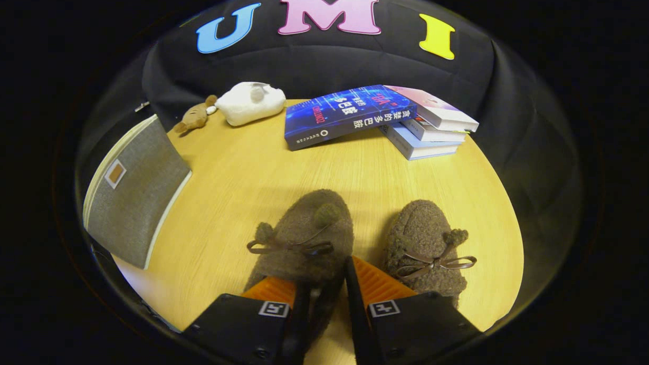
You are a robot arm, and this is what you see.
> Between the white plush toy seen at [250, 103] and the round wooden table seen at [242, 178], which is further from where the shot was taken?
The white plush toy
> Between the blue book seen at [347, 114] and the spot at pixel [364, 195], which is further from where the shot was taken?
The blue book seen at [347, 114]
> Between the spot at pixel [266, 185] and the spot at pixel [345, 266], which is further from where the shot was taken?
The spot at pixel [266, 185]
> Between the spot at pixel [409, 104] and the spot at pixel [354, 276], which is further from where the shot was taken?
The spot at pixel [409, 104]
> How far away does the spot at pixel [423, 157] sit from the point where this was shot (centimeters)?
31.1 cm
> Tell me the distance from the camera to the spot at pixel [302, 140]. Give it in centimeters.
31.7 cm
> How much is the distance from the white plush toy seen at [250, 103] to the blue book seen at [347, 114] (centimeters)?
25.4 cm
